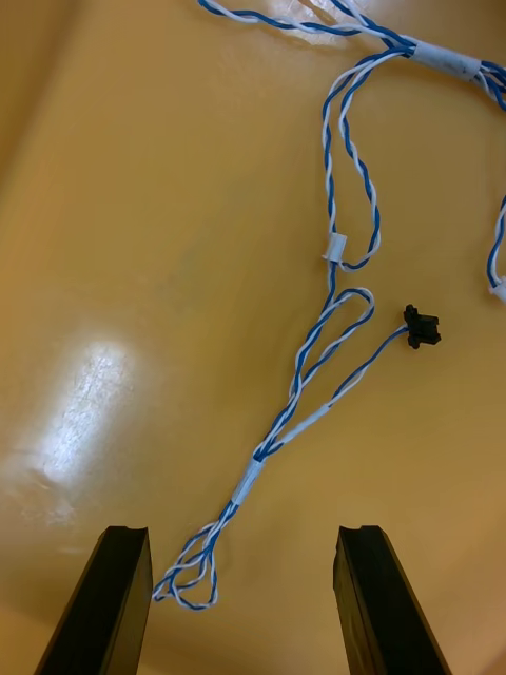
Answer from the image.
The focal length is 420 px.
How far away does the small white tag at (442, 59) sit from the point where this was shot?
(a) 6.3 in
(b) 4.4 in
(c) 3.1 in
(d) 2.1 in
b
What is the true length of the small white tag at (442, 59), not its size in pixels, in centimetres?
1.9 cm
